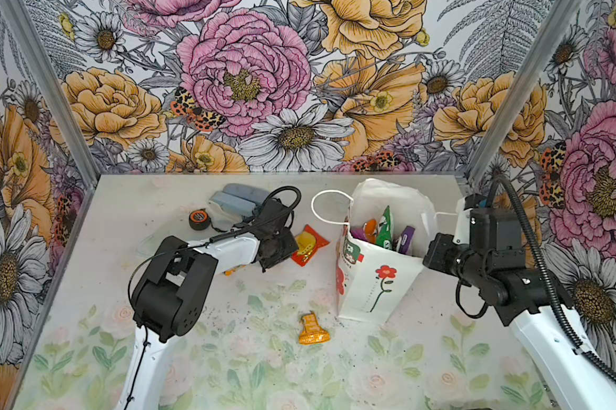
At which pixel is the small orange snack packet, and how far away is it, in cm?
(311, 332), 90.0 cm
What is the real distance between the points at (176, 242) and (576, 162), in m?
0.870
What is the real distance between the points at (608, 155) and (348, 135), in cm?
58.7
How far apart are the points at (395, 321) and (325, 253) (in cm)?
23.7
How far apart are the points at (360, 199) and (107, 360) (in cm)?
66.0
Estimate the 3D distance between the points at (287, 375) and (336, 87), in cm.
71.5
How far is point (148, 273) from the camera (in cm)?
60.3
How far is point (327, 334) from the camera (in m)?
0.906
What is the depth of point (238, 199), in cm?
109.8
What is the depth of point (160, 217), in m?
1.133
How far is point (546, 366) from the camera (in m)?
0.480
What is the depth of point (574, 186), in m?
0.884
